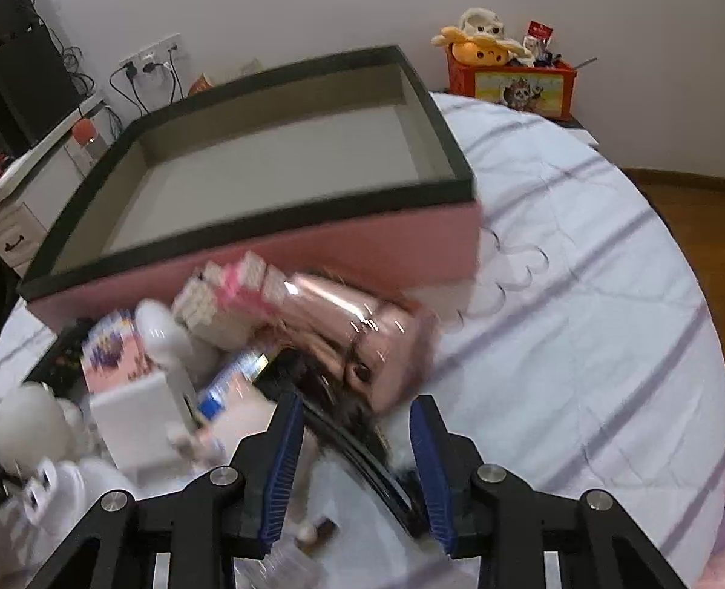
**Question:** Is the surface at (512, 580) in excess of 2cm from the lens?
**Answer:** Yep.

**Question:** From where the camera stands, is the surface at (259, 130) or the surface at (385, 166) closer?
**Answer:** The surface at (385, 166).

**Question:** How far is the surface at (575, 480) from where the picture was taken? Give it in centimeters.
**Answer:** ~11.3cm.

**Question:** For this image, determine the depth of the surface at (83, 342). Give it in centimeters.
**Answer:** ~17.0cm.

**Question:** How distant is the surface at (221, 517) from the surface at (259, 130)? Give it in centimeters.
**Answer:** ~34.1cm.

**Question:** What is the distance between the camera and the surface at (194, 57)? Give it in centimeters.
**Answer:** ~91.0cm.

**Question:** dist the surface at (512, 580) to the surface at (194, 57)? Give it in centimeters.
**Answer:** ~129.4cm.

**Question:** From the camera, how far is the surface at (221, 517)? Give it in centimeters.
**Answer:** ~6.1cm.

